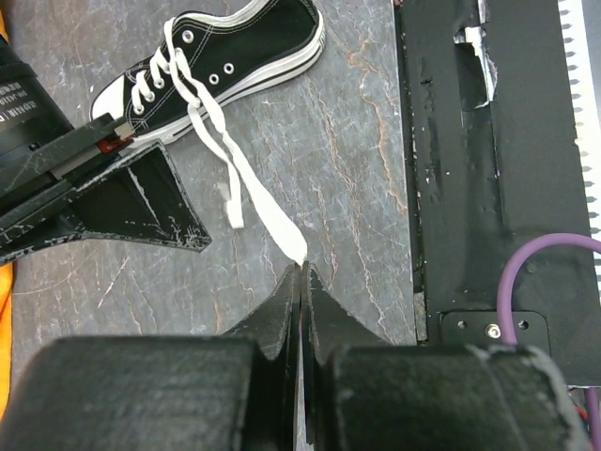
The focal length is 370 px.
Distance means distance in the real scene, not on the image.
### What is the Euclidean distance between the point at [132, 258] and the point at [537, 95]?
Around 398 mm.

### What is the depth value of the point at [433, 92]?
About 300 mm.

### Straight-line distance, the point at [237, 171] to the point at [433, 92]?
Close to 189 mm.

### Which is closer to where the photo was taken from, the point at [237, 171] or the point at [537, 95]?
The point at [537, 95] is nearer the lens.

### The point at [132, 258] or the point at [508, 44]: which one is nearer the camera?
Looks like the point at [508, 44].

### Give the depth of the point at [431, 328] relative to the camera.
Approximately 286 mm.

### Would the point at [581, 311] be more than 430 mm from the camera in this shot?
nope

